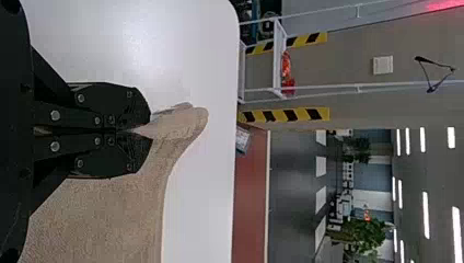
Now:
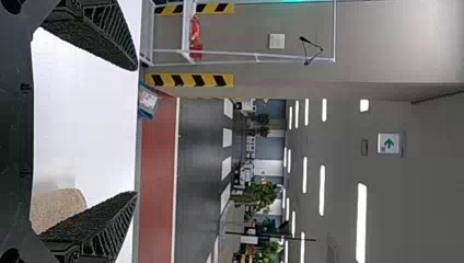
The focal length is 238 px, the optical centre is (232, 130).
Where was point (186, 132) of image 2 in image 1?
[277, 163]
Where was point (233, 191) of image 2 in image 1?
[329, 225]
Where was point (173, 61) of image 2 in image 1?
[264, 98]
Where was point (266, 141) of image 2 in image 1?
[367, 169]
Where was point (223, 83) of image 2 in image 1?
[318, 117]
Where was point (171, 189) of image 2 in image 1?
[262, 224]
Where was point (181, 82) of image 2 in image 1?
[272, 118]
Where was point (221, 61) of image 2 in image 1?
[316, 95]
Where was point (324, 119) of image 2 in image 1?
[452, 146]
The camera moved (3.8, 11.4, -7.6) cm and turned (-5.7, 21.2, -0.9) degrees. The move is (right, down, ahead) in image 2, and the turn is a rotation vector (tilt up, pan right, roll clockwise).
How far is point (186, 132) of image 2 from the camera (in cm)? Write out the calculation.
In image 1: (277, 163)
Lens distortion: small
Corrected for the turn = (277, 163) rotated by (5.7, -21.2, 0.9) degrees = (188, 139)
Shift in y = 139 - 132 = 7 px, too small to triangulate
Estimated depth ≈ 353.0 cm
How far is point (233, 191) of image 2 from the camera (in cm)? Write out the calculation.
In image 1: (329, 225)
Lens distortion: small
Corrected for the turn = (329, 225) rotated by (5.7, -21.2, 0.9) degrees = (233, 193)
Shift in y = 193 - 191 = 2 px, too small to triangulate
Estimated depth ≈ 898.1 cm
